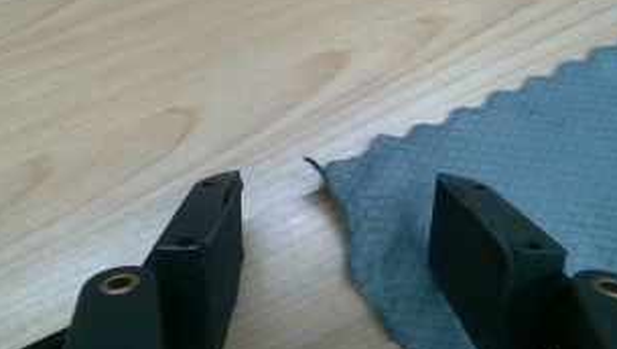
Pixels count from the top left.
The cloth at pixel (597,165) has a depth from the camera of 125 mm.
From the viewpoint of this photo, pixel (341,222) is 114 mm away.
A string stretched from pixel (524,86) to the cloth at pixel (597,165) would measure 31 mm.
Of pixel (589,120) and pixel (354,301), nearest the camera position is pixel (354,301).
